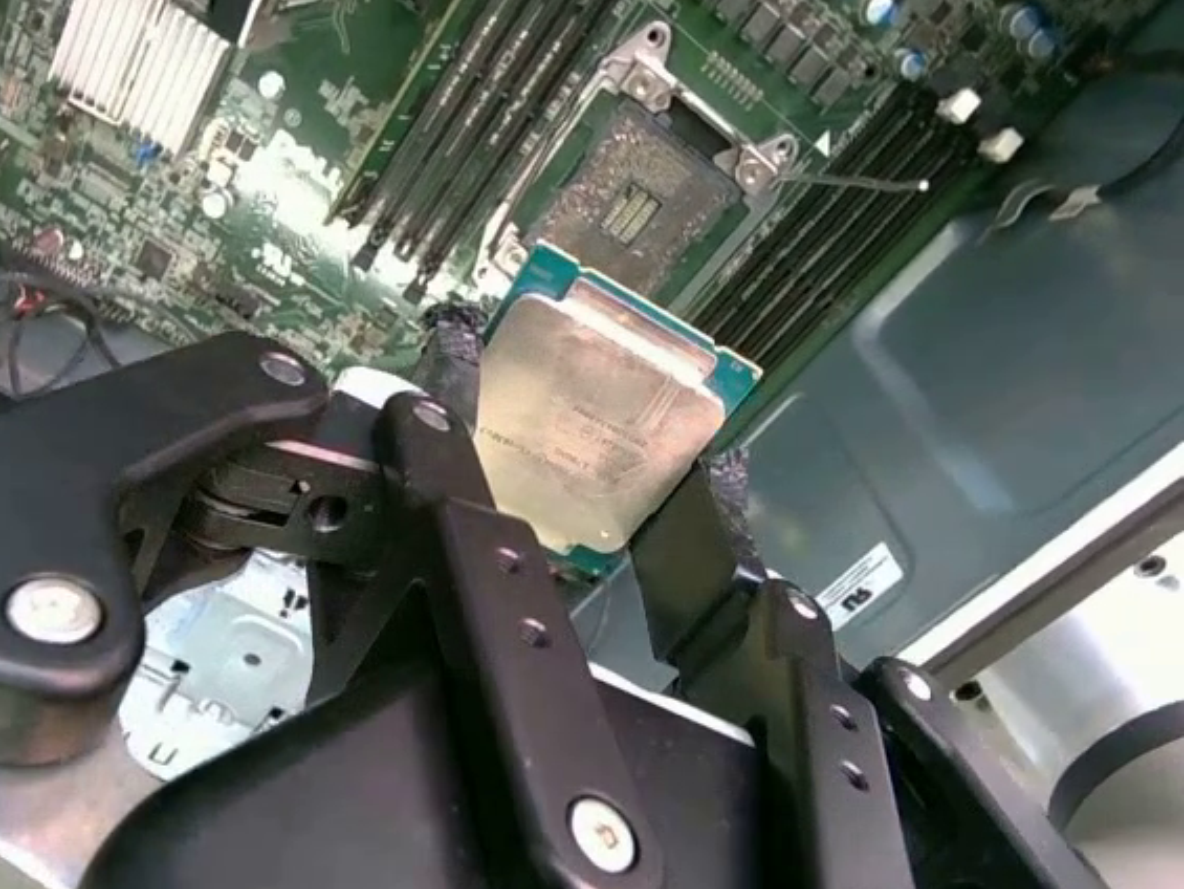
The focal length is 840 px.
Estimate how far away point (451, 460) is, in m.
0.104
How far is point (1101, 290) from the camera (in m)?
0.217
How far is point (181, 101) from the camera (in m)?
0.266
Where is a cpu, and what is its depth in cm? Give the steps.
Position in the image: (602, 414)
Edges: (483, 355), (682, 475)
Span in the image = sqrt((682 - 483)^2 + (475 - 355)^2) = 232 px
Real span: about 4.2 cm
Depth = focal length * real span / span in the image = 840 * 4.2 / 232 = 15.2 cm
